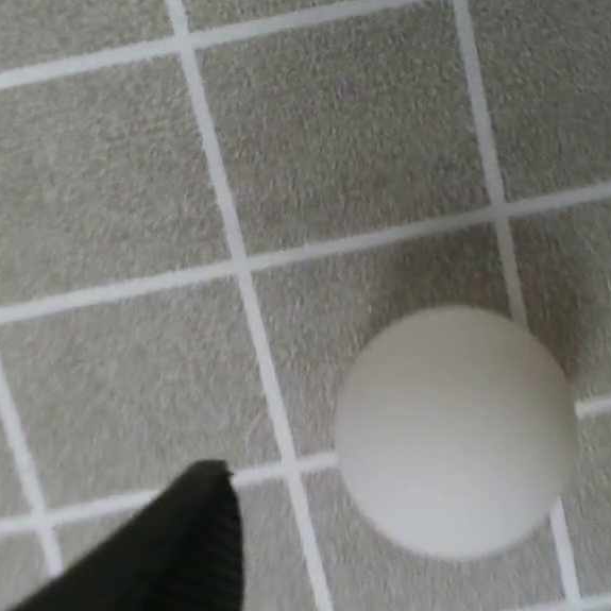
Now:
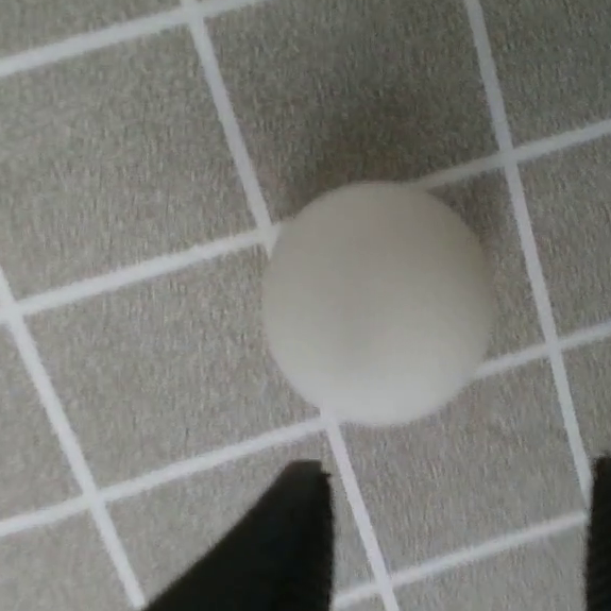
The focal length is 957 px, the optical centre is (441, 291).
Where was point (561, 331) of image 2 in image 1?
out of view
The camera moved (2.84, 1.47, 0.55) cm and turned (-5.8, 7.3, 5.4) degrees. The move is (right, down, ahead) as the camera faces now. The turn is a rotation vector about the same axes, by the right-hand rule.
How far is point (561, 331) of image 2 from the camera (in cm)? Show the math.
In image 1: out of view, so can't triangulate
Depth by eye ≈ 19.2 cm
